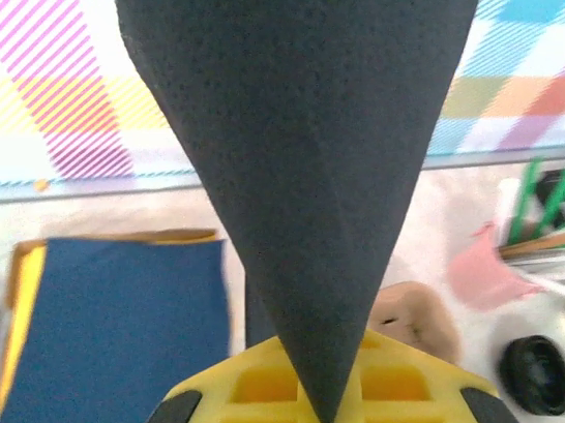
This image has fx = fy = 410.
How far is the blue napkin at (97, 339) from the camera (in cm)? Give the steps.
Real size ≈ 19.5 cm
Edges: (27, 338), (227, 342)
Size in pixels = √((227 − 27)² + (342 − 338)²) = 200 px
Distance from the camera = focal length × real size ÷ size in pixels = 410 × 19.5 ÷ 200 = 40.0 cm
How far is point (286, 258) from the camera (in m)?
0.056
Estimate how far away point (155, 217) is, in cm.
53.1
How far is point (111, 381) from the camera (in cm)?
39.5
